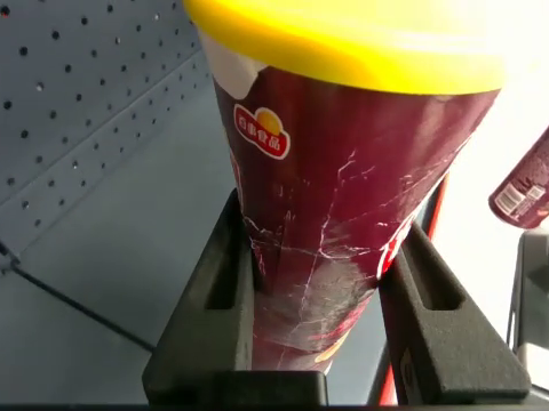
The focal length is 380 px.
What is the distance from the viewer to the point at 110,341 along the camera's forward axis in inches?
10.64

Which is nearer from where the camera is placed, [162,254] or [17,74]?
[17,74]

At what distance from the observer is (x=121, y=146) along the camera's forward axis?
37.1cm

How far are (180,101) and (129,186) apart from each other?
0.132 meters

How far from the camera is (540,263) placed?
0.554m

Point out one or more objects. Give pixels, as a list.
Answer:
- can [342, 160]

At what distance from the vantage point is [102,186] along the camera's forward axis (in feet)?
1.168

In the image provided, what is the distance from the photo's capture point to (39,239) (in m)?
0.314

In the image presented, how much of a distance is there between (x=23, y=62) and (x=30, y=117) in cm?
3.7

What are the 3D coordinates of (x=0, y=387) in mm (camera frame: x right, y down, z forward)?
(-176, 118, 245)

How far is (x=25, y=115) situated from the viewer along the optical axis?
270 mm

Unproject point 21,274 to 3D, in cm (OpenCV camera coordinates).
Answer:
(-19.4, 5.3, 29.3)

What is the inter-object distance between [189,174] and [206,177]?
0.057 feet

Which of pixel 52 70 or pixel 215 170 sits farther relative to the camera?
pixel 215 170

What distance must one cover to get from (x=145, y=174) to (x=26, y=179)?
10.5 centimetres

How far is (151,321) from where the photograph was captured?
28.2cm

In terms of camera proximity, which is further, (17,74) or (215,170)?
(215,170)

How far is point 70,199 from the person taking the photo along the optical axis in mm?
332
